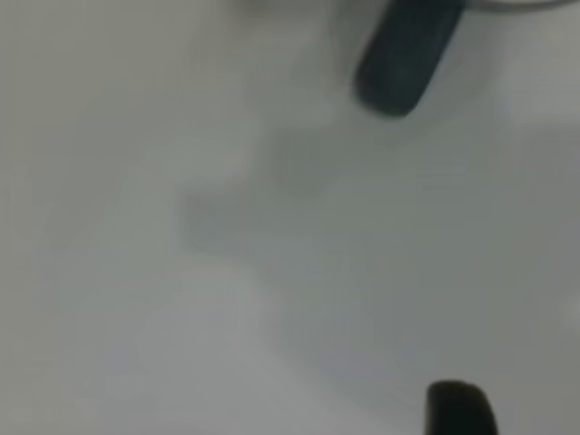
Input: Estimate the distance from the camera to the spot at (142, 312). Give it in mm.
Output: roughly 327 mm
Input: Estimate the distance from the camera to the cup at (410, 48). Give it in mm.
Output: roughly 274 mm
Input: Estimate the distance from the camera to the spot at (68, 148). Give it in mm.
Output: roughly 313 mm
Input: Estimate the distance from the camera to the spot at (79, 92). Give it in mm.
Output: roughly 308 mm
Input: Estimate the distance from the camera to the spot at (134, 163). Give it in mm.
Output: roughly 312 mm
Input: Estimate the distance from the camera to the spot at (115, 131). Give it in mm.
Output: roughly 310 mm
